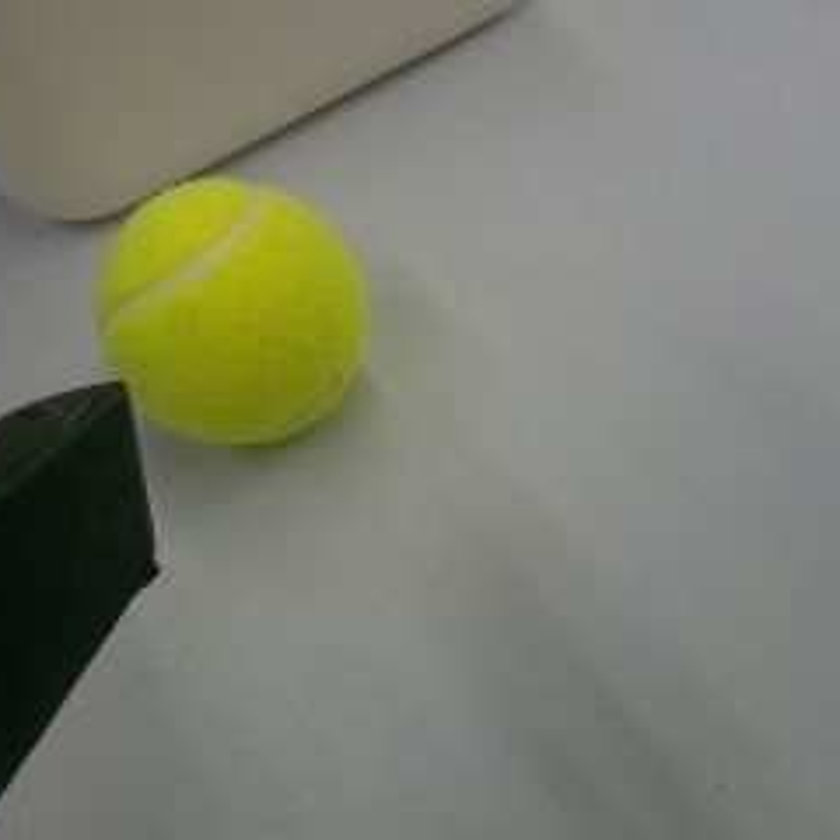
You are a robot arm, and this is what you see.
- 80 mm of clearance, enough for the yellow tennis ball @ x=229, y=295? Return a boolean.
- True
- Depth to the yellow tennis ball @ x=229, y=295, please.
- 16.7 cm.
